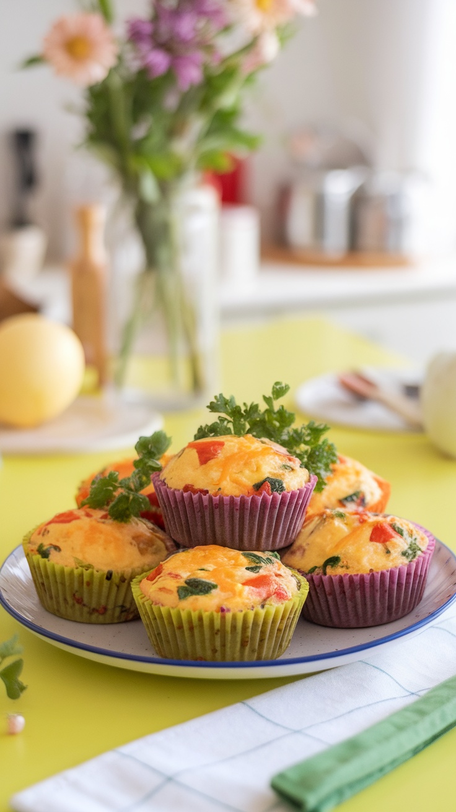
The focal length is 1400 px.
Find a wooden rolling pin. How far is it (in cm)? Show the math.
Pixel: (91, 288)
Endpoints: (88, 205), (101, 384)
Span in the image = sqrt((101 - 88)^2 + (384 - 205)^2) = 179 px
Real span ≈ 14.9 cm
Distance = focal length * real span / span in the image = 1400 * 14.9 / 179 = 116.5 cm
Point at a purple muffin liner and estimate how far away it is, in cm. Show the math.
Pixel: (233, 517)
Endpoints: (163, 515), (303, 519)
Span in the image = sqrt((303 - 163)^2 + (519 - 515)^2) = 140 px
Real span ≈ 6.7 cm
Distance = focal length * real span / span in the image = 1400 * 6.7 / 140 = 67.0 cm
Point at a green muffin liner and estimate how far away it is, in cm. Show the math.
Pixel: (219, 629)
Endpoints: (146, 629), (292, 629)
Span in the image = 292 - 146 = 146 px
Real span ≈ 6.6 cm
Distance = focal length * real span / span in the image = 1400 * 6.6 / 146 = 63.3 cm
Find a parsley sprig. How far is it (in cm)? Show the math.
Pixel: (274, 429)
Endpoints: (209, 403), (336, 455)
Span in the image = sqrt((336 - 209)^2 + (455 - 403)^2) = 137 px
Real span ≈ 6.9 cm
Distance = focal length * real span / span in the image = 1400 * 6.9 / 137 = 70.5 cm
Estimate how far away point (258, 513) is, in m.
0.67
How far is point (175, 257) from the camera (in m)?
1.08
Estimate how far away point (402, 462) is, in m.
0.98
